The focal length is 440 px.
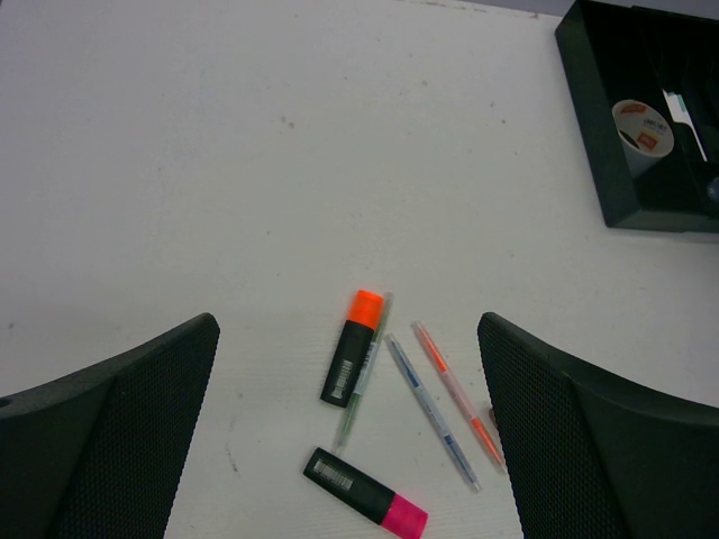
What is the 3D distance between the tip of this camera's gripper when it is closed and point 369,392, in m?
0.248

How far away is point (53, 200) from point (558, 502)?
17.87 inches

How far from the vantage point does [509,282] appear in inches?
17.74

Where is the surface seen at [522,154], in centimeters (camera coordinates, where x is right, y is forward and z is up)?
(18.6, 51.9, 14.1)

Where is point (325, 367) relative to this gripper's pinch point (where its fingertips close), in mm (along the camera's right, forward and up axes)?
(-28, 235, -58)

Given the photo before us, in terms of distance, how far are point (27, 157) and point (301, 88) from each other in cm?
27.6

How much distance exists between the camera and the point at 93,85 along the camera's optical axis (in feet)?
1.443

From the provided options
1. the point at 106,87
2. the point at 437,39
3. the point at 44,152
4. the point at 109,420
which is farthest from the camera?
the point at 437,39

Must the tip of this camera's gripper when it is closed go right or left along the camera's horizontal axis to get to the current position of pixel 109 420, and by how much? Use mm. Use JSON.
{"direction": "left", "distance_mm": 45}

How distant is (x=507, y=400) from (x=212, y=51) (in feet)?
1.661

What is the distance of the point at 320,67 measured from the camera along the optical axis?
0.506m

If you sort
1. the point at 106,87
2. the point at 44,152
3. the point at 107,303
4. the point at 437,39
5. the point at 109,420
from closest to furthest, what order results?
1. the point at 109,420
2. the point at 107,303
3. the point at 44,152
4. the point at 106,87
5. the point at 437,39

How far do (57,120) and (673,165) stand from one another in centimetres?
67.1

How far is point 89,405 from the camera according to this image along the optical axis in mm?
83

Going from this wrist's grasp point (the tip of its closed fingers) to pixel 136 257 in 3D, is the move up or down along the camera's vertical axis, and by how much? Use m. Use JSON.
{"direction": "up", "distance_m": 0.038}

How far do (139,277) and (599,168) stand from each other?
1.675 feet

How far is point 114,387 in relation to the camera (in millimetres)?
91

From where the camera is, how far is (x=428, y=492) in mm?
362

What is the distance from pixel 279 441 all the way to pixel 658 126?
56.0 centimetres

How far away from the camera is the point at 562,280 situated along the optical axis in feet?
1.525

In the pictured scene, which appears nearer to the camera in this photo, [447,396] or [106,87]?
[447,396]

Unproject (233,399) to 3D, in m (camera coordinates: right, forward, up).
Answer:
(-0.110, 0.359, -0.104)

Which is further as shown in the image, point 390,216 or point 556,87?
point 556,87

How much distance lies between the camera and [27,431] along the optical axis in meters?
0.068

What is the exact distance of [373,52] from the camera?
53.1 centimetres

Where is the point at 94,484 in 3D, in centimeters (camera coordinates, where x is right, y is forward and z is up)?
(-5.3, 8.4, -4.1)

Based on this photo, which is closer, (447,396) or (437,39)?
(447,396)
